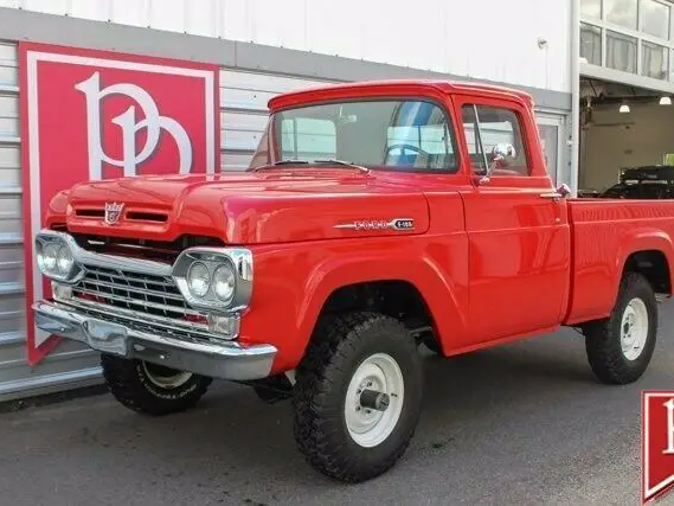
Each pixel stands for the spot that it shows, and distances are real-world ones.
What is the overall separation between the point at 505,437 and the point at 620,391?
1492 millimetres

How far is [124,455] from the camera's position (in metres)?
4.72

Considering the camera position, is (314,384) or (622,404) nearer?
(314,384)

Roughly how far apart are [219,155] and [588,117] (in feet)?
54.7

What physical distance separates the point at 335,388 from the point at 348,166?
1.44 meters

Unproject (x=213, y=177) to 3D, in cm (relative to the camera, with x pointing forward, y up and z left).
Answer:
(460, 43, 70)

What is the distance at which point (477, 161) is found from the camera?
4919mm

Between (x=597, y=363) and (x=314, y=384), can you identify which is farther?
(x=597, y=363)

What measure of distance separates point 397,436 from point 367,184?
1.36 metres

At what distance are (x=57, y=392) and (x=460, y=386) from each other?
300 cm

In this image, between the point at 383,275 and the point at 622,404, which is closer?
the point at 383,275

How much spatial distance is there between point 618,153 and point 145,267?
64.2 ft

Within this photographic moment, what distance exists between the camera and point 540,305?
16.8 feet

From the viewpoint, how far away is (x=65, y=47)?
5.78 metres

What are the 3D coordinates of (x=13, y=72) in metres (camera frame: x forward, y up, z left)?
(5.59, 1.23, 2.21)

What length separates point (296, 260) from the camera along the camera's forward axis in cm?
370

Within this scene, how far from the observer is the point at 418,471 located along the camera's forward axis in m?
4.43

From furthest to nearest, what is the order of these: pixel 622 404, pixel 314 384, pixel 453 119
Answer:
pixel 622 404 > pixel 453 119 > pixel 314 384

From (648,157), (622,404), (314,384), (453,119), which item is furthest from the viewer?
(648,157)

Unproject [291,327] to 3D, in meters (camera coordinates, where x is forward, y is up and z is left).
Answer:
(3.70, -0.34, 0.21)

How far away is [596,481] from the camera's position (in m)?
4.25

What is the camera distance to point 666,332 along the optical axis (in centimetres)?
843

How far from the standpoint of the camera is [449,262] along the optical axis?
14.6ft
